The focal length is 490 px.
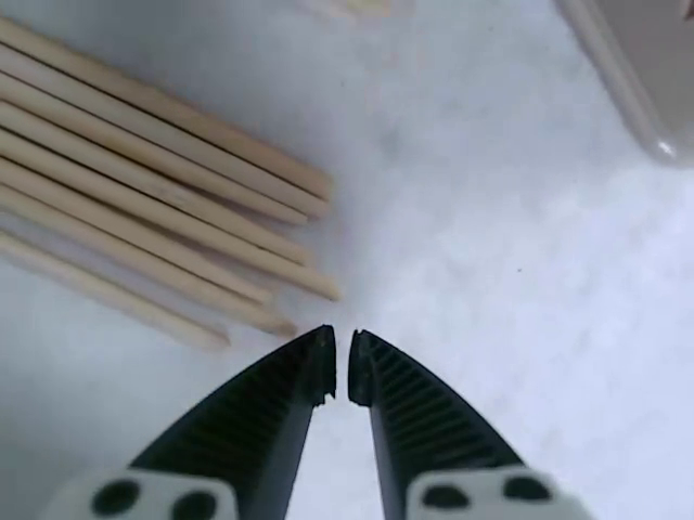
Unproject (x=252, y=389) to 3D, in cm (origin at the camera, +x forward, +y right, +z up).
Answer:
(10.3, -2.2, -2.7)

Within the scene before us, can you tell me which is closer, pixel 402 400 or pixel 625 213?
pixel 402 400

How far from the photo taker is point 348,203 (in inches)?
5.35

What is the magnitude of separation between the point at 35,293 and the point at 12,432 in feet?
0.14

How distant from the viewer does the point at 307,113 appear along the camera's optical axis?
0.429 feet

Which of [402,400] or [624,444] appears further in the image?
[624,444]

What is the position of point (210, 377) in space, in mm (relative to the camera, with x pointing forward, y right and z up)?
(141, -42, -34)

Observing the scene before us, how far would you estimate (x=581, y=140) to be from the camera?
13.9 cm

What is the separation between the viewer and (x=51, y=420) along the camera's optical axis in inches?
5.50

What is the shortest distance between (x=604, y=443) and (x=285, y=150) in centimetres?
13.5

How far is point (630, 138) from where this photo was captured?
0.461 feet

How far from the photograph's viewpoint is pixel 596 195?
142 mm

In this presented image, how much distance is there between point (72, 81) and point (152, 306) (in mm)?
60

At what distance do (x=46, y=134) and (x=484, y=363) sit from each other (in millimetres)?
135

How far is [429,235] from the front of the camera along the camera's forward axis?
140 mm

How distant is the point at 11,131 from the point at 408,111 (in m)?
0.10

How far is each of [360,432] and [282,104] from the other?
9.9 centimetres

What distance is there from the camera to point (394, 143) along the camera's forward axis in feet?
0.44

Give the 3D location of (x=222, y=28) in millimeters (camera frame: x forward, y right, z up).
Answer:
(125, -34, 59)

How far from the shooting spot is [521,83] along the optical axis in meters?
0.14
